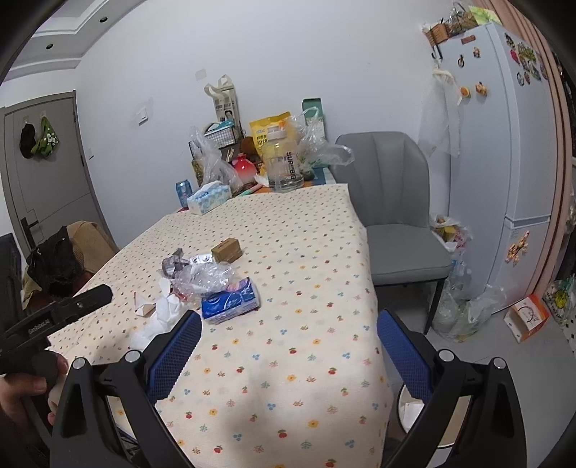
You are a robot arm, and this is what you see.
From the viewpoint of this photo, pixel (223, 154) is 99.8cm away.
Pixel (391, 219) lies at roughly 102.0cm from the camera.
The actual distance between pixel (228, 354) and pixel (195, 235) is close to 40.1cm.
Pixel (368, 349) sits 19.1cm from the camera.
